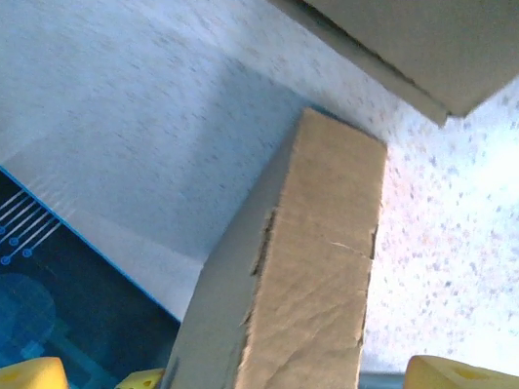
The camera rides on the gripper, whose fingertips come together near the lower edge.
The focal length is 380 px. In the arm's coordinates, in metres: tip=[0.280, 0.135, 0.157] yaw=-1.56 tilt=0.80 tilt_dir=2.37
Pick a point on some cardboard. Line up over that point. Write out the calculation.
Cardboard: pixel (260, 382)
Where the gripper would land: (441, 69)
Offset right in the picture: about 0.003 m
Offset up in the picture: about -0.043 m
Picture right, in the arm's axes = (cos(yaw), sin(yaw)) = (cos(-1.56), sin(-1.56)) = (0.011, -1.000)
Picture up, in the arm's axes = (-sin(yaw), cos(yaw)) = (1.000, 0.011)
Move = offset right * picture right + offset up * picture up = 0.003 * (0.011, -1.000) + (-0.043) * (1.000, 0.011) = (-0.043, -0.003) m
New position = tip + move = (0.280, 0.135) + (-0.043, -0.003) = (0.237, 0.132) m
Length of the move = sqrt((-0.043)^2 + (-0.003)^2) = 0.043 m
Lined up before moving (within 0.02 m)? 0.043 >= 0.02, so no
